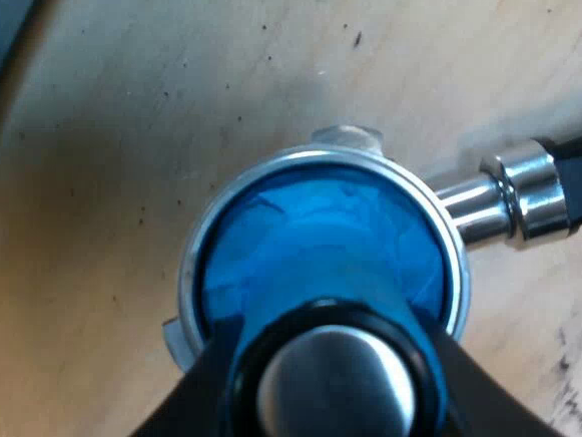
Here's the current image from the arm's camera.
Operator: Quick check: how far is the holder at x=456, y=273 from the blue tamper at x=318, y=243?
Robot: ~33mm
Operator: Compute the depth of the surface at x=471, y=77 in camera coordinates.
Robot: ~155mm
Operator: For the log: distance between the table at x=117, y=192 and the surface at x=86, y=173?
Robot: ~9mm
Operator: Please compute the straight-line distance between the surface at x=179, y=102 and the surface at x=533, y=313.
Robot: ~107mm
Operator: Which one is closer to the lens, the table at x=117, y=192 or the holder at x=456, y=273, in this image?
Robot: the holder
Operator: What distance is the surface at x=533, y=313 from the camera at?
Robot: ~162mm
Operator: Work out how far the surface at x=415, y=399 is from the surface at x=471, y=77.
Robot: ~105mm
